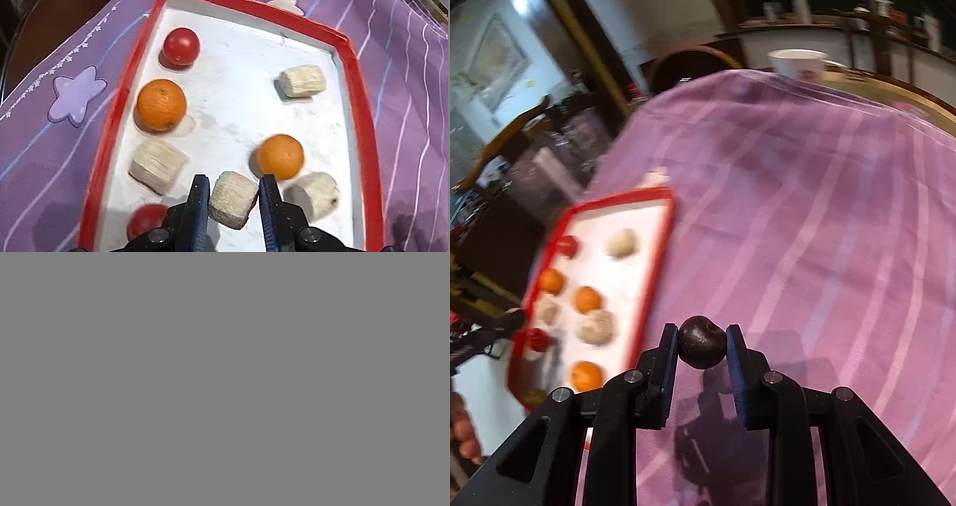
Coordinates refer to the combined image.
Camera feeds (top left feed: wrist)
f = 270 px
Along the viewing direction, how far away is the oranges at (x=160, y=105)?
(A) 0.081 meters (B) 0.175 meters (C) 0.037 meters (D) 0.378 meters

(B) 0.175 meters

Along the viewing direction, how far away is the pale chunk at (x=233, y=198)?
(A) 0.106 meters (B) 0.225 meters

(A) 0.106 meters

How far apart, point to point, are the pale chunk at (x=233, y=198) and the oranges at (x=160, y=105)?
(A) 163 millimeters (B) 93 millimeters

(B) 93 millimeters

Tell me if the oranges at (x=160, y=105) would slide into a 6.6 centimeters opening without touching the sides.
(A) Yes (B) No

(A) Yes

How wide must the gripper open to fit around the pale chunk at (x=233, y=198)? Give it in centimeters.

1.8 centimeters.

